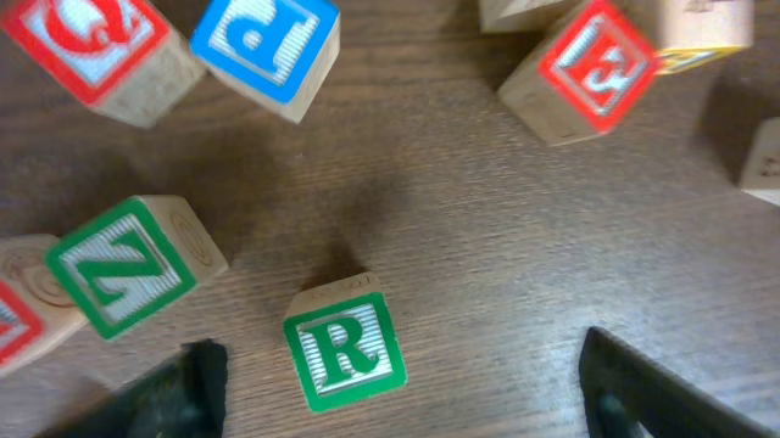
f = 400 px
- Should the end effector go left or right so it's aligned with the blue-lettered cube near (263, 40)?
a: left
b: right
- a
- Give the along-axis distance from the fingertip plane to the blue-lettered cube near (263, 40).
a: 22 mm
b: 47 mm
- b
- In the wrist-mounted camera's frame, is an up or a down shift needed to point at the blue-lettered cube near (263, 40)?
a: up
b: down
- a
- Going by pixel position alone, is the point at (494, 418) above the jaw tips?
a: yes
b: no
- b
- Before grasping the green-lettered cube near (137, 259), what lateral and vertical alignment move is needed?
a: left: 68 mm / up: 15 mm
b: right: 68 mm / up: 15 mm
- a
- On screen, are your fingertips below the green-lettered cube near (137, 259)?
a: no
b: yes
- b
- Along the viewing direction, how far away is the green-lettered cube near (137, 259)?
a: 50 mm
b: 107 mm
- b
